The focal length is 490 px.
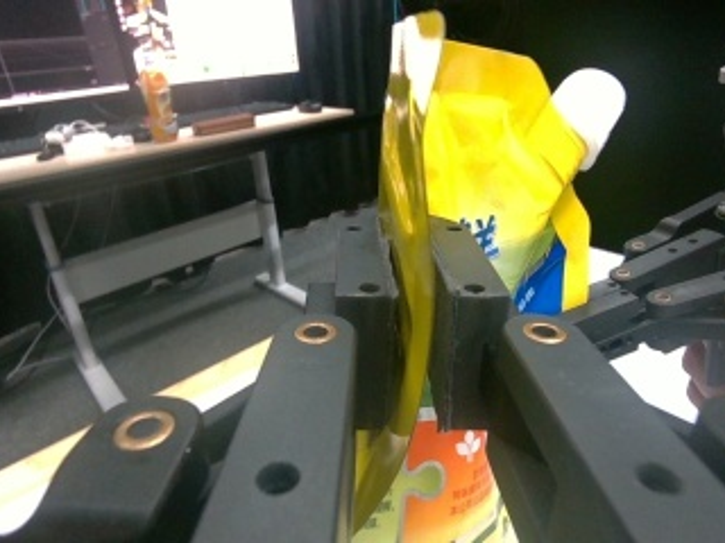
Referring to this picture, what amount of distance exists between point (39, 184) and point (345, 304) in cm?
108.1

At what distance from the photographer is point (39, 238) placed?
1.407 m

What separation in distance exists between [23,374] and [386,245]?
195.1 cm

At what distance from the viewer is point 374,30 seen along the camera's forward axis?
8.398ft

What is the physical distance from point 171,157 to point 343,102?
5.122 feet

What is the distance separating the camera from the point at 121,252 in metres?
1.621

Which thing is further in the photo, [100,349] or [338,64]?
[338,64]

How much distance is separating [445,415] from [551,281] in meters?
0.106

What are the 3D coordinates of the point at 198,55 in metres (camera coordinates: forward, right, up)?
(1.578, -0.527, 0.696)

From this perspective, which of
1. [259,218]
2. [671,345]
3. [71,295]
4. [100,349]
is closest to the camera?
[671,345]

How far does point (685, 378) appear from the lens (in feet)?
1.377

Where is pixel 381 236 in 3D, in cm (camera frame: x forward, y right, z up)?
(10.8, 0.4, 0.8)

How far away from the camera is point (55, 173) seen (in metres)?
0.971

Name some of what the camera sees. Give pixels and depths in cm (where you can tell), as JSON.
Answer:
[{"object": "desk", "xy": [116, 152], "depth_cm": 112.4}, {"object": "yellow film", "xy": [476, 170]}]

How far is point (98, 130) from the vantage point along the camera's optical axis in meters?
1.258

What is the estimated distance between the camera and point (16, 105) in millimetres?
1315

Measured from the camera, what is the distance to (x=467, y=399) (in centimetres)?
8.4

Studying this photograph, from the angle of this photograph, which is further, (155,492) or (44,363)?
(44,363)
